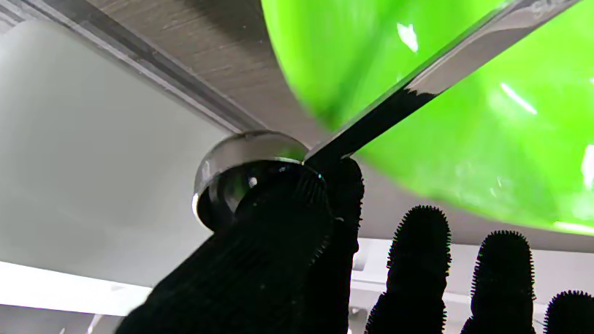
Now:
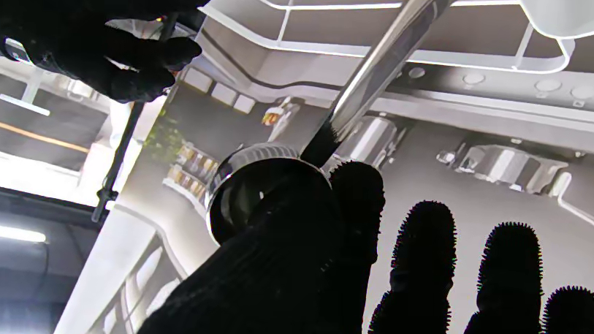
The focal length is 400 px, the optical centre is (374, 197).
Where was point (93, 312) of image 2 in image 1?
out of view
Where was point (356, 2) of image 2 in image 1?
hidden
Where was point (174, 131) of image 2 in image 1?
out of view
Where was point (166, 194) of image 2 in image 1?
out of view
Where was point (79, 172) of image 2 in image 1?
out of view
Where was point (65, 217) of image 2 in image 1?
out of view
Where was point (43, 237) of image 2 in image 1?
out of view
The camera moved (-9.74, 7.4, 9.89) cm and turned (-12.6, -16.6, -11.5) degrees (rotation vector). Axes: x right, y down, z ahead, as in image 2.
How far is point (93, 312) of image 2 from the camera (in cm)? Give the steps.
Same point in image 1: out of view, so can't triangulate
Estimated depth ≈ 86.7 cm
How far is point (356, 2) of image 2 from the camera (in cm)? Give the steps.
Same point in image 1: hidden, so can't triangulate
Estimated depth ≈ 43.5 cm
